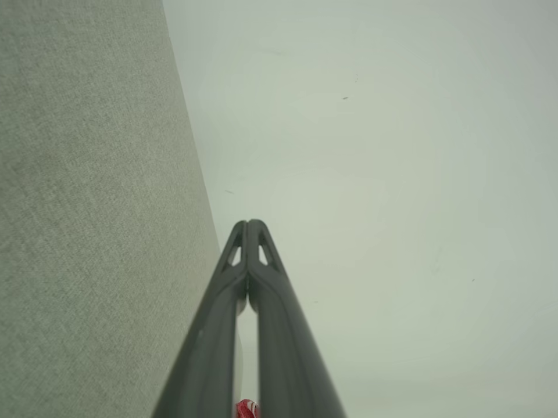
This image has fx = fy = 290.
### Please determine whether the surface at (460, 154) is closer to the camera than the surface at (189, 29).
No.

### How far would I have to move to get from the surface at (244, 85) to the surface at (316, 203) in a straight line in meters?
0.249 m.

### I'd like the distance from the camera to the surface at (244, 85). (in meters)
0.468 m.

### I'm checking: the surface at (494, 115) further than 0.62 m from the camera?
No.

